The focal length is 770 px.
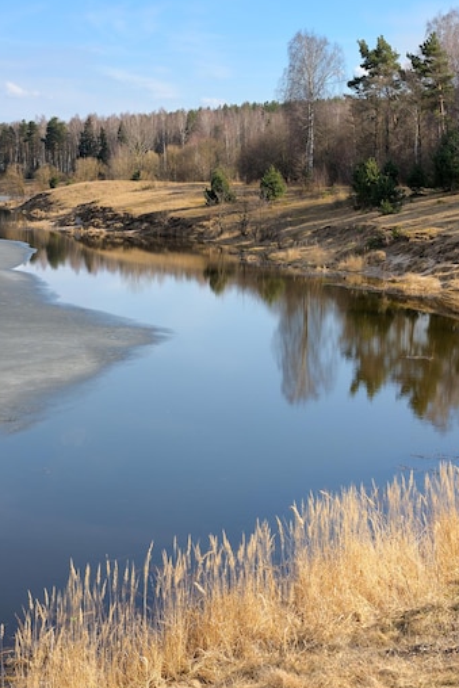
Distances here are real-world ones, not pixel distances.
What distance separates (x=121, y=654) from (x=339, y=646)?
1793 mm

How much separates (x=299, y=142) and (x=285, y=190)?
9.47 m

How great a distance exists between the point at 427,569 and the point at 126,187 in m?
71.1

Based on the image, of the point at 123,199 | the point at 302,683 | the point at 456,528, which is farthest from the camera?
the point at 123,199

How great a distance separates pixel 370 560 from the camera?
7.35 metres

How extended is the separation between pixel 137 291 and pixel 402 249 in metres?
13.0

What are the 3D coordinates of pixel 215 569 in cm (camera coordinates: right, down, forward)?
(-12, 205, 695)

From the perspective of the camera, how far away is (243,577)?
7191 mm

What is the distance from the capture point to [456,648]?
583 cm

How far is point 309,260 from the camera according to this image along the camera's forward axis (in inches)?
1544

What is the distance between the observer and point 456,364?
18.8m

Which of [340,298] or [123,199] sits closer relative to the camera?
[340,298]

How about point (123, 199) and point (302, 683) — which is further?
point (123, 199)

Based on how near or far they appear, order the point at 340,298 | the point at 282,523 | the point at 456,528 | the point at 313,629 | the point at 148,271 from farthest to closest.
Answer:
the point at 148,271 → the point at 340,298 → the point at 282,523 → the point at 456,528 → the point at 313,629

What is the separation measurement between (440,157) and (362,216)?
5.26 meters

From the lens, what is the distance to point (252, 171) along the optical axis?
6393 centimetres

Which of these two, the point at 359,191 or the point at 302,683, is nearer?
the point at 302,683

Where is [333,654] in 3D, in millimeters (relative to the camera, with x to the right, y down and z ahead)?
(818, 2438, 5979)

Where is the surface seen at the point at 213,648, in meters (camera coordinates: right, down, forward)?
(-0.14, 2.58, 6.47)

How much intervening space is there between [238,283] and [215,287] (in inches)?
58.9

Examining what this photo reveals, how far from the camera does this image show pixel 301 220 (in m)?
46.0

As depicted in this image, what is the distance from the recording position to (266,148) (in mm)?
62898

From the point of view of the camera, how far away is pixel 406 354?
20.1m
